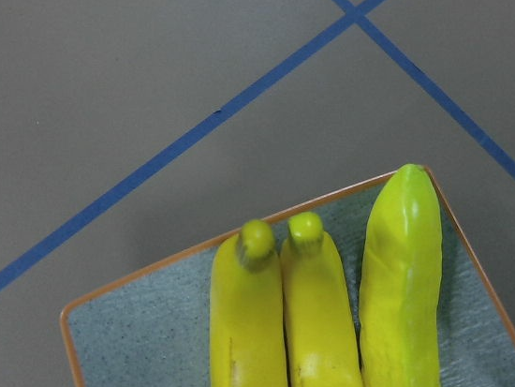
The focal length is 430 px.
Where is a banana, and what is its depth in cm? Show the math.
Pixel: (327, 382)
Endpoints: (284, 316), (350, 309)
Apparent size = √((350 - 284)² + (316 - 309)²) = 66 px
Real size ≈ 3.3 cm
Depth = focal length · real size / apparent size = 430 · 3.3 / 66 = 21.5 cm
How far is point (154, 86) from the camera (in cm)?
31.6
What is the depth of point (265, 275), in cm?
18.1
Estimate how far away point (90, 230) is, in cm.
28.7
